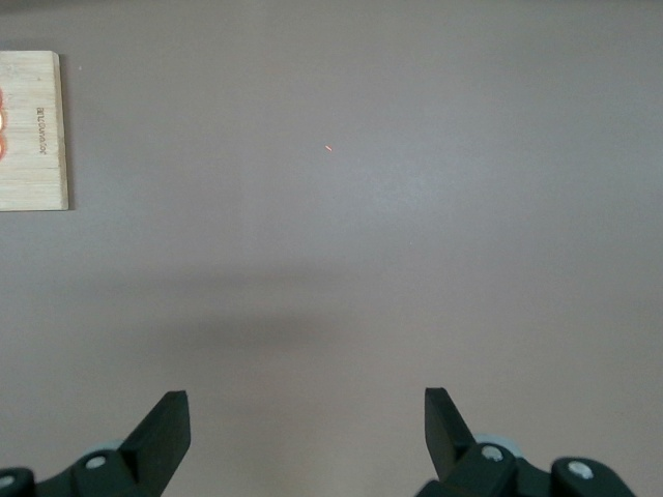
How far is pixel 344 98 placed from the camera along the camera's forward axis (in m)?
0.617

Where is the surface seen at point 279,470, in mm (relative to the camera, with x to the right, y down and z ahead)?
(-91, 367, 662)

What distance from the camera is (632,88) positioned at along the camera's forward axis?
61.2cm

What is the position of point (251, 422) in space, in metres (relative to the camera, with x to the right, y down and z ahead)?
(-0.136, 0.284, 0.656)

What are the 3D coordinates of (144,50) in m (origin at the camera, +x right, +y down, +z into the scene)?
(-0.293, -0.309, 0.614)

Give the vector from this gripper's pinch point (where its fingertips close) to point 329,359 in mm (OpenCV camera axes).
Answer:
(4, 117, 484)

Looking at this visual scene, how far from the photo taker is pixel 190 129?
62.2 centimetres

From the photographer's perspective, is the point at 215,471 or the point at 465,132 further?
the point at 215,471

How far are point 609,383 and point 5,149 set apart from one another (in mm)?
1024

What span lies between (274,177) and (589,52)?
0.522 meters

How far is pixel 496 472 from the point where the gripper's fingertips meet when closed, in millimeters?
84

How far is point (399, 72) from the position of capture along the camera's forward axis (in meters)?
0.613

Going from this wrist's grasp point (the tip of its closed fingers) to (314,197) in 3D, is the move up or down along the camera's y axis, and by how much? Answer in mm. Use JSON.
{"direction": "up", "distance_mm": 143}

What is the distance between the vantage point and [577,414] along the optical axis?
2.135 ft

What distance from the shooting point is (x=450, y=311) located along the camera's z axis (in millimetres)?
640

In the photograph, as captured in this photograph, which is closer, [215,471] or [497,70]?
[497,70]

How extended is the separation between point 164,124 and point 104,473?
0.616 metres

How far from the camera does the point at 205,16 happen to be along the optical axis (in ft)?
1.998

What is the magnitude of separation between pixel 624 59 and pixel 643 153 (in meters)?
0.147

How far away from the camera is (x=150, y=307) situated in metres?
0.644

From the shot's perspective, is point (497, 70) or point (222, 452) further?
point (222, 452)

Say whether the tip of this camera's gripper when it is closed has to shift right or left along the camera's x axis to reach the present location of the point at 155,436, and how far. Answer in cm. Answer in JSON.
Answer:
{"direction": "left", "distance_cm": 4.4}

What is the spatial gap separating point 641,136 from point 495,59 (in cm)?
25.7

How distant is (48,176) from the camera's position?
61.5 centimetres

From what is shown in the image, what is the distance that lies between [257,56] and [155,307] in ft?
1.398
